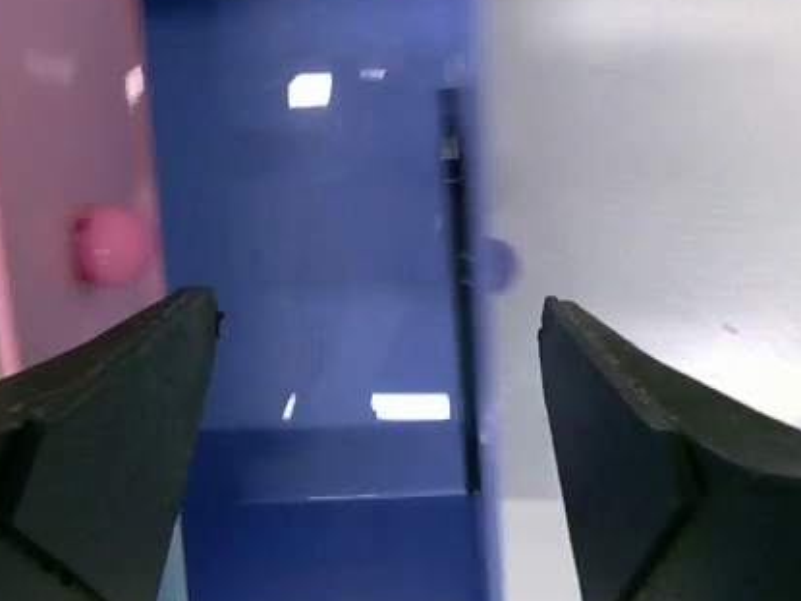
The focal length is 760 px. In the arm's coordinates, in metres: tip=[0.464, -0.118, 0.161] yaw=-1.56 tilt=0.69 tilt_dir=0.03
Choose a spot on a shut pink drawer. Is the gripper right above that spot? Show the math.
Shut pink drawer: at (39, 122)
Spot straight below the gripper: (398, 197)
Gap right in the image ~ -0.071 m
Gap up in the image ~ 0.036 m
Image right, in the arm's axes = (cos(yaw), sin(yaw)) = (cos(-1.56), sin(-1.56)) = (0.011, -1.000)
Image up, in the arm's axes = (-sin(yaw), cos(yaw)) = (1.000, 0.011)
Move = gap right * image right + gap up * image up = -0.071 * (0.011, -1.000) + 0.036 * (1.000, 0.011) = (0.035, 0.071) m
New position = tip + move = (0.464, -0.118) + (0.035, 0.071) = (0.499, -0.047) m
Distance to move = sqrt(0.035**2 + 0.071**2) = 0.079 m
Lined up (within 0.02 m)? 0.079 >= 0.02, so no
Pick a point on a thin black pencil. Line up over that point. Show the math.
Thin black pencil: at (462, 269)
Spot straight below the gripper: (398, 197)
Gap right in the image ~ 0.025 m
Gap up in the image ~ -0.028 m
Image right, in the arm's axes = (cos(yaw), sin(yaw)) = (cos(-1.56), sin(-1.56)) = (0.011, -1.000)
Image up, in the arm's axes = (-sin(yaw), cos(yaw)) = (1.000, 0.011)
Move = gap right * image right + gap up * image up = 0.025 * (0.011, -1.000) + (-0.028) * (1.000, 0.011) = (-0.028, -0.025) m
New position = tip + move = (0.464, -0.118) + (-0.028, -0.025) = (0.436, -0.143) m
Distance to move = sqrt((-0.028)**2 + (-0.025)**2) = 0.038 m
Lined up before the move (within 0.02 m)? 0.038 >= 0.02, so no
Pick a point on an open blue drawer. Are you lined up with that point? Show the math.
Open blue drawer: at (309, 240)
Spot straight below the gripper: (398, 197)
Gap right in the image ~ -0.035 m
Gap up in the image ~ -0.018 m
Image right, in the arm's axes = (cos(yaw), sin(yaw)) = (cos(-1.56), sin(-1.56)) = (0.011, -1.000)
Image up, in the arm's axes = (-sin(yaw), cos(yaw)) = (1.000, 0.011)
Move = gap right * image right + gap up * image up = -0.035 * (0.011, -1.000) + (-0.018) * (1.000, 0.011) = (-0.018, 0.035) m
New position = tip + move = (0.464, -0.118) + (-0.018, 0.035) = (0.446, -0.083) m
Distance to move = sqrt((-0.018)**2 + 0.035**2) = 0.039 m
Lined up (within 0.02 m)? 0.039 >= 0.02, so no
